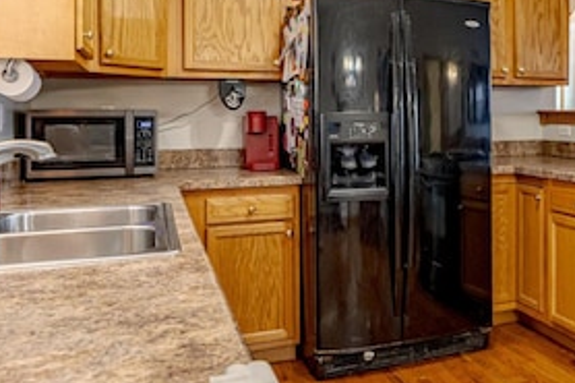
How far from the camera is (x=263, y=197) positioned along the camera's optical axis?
3044 millimetres

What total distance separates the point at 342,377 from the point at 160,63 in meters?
1.65

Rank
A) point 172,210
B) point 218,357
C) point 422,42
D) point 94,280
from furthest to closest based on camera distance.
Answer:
point 422,42, point 172,210, point 94,280, point 218,357

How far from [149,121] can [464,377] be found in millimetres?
1865

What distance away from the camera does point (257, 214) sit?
3.04m

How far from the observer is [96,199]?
2534 mm

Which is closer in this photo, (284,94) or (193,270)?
(193,270)

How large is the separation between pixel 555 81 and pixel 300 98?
170cm

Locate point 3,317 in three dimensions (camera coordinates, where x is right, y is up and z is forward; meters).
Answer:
(-0.43, -0.19, 1.15)

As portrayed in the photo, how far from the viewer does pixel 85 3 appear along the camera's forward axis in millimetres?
2434

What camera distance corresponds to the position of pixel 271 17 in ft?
10.6

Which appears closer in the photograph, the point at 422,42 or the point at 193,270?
the point at 193,270

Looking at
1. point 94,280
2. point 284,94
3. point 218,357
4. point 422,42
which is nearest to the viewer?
point 218,357

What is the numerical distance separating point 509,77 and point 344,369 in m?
1.85

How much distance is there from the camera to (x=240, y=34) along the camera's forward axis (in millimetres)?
3210

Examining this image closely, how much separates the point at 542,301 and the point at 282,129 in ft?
5.34

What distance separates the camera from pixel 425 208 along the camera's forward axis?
9.55 feet

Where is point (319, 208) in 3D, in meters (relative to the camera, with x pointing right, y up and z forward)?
(0.15, -0.07, 2.87)

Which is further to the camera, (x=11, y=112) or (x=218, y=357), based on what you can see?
(x=11, y=112)

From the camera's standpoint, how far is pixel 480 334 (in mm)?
3100

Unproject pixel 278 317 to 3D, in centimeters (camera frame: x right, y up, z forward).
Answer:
(-2, -58, 313)

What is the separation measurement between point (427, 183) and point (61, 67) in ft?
5.14

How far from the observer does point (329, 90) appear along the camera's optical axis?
2791 millimetres
